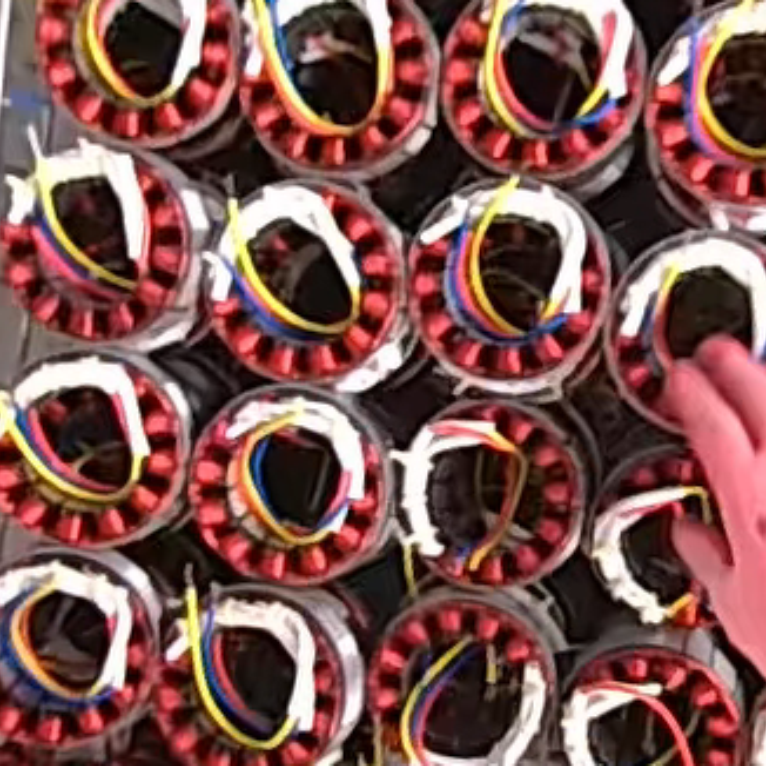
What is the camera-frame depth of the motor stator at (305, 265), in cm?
62.3
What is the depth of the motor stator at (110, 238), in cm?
62.6
